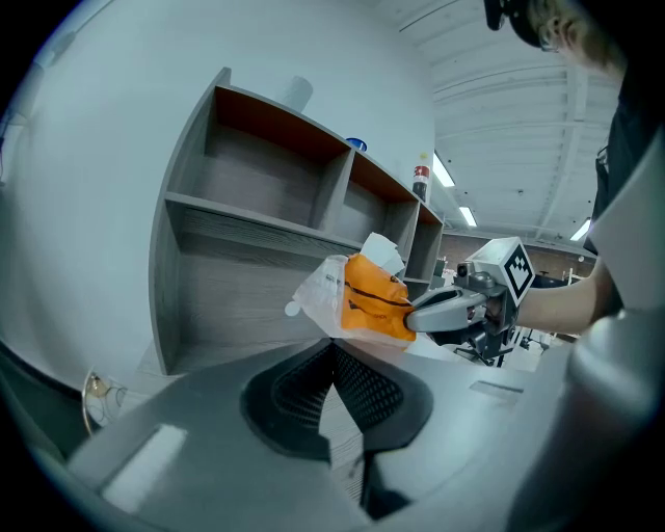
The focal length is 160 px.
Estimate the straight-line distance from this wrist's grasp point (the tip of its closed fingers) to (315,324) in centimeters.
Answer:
43.5

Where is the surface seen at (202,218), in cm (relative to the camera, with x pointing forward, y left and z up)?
(27.7, 28.3, 9.9)

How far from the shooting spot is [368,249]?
0.659 ft

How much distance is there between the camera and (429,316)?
163 millimetres

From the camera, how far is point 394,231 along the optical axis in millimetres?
553

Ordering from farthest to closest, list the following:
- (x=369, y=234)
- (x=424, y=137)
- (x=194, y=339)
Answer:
(x=424, y=137) → (x=369, y=234) → (x=194, y=339)

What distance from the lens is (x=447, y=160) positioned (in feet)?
6.554

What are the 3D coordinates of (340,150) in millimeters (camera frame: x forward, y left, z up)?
(321, -18, 268)

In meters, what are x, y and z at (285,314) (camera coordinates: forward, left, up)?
(0.444, 0.140, -0.150)

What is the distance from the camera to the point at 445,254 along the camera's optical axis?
4.583m

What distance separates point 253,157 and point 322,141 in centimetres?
17.2

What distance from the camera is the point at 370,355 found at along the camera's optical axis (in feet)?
0.252

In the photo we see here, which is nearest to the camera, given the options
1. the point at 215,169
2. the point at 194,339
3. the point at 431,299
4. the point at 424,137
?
the point at 431,299

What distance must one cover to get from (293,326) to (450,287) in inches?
16.99

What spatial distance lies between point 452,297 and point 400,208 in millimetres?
436

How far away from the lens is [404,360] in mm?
65

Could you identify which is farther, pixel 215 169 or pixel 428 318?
pixel 215 169

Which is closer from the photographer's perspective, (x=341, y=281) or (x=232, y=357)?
(x=341, y=281)

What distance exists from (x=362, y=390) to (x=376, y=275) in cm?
13.2

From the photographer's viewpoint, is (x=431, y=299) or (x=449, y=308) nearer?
(x=449, y=308)

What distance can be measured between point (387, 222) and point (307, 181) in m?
0.342

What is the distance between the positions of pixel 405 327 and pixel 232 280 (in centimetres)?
38.0

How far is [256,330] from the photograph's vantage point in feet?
1.315

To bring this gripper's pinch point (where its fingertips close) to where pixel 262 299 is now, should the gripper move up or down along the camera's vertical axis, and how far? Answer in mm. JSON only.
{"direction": "down", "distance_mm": 44}

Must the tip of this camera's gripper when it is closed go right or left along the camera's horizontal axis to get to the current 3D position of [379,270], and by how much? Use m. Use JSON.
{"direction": "right", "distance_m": 0.050}

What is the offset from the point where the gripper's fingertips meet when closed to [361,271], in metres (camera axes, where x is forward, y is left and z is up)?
(0.072, -0.026, 0.044)

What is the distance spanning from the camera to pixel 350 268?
18.3 cm
